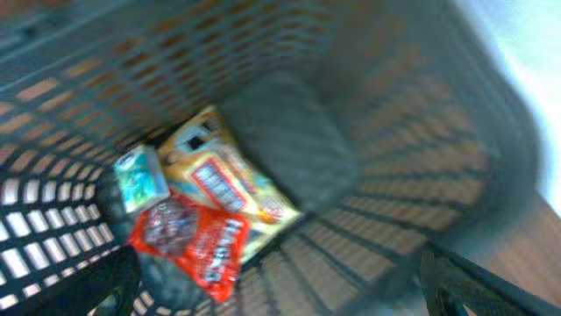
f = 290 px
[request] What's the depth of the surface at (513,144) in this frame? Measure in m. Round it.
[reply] 0.22 metres
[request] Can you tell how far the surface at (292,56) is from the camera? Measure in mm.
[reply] 414 millimetres
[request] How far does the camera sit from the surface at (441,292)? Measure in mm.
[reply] 84 millimetres
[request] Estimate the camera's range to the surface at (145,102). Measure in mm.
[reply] 317 millimetres
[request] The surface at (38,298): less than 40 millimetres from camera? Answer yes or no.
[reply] No
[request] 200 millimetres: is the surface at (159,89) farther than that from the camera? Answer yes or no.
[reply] Yes
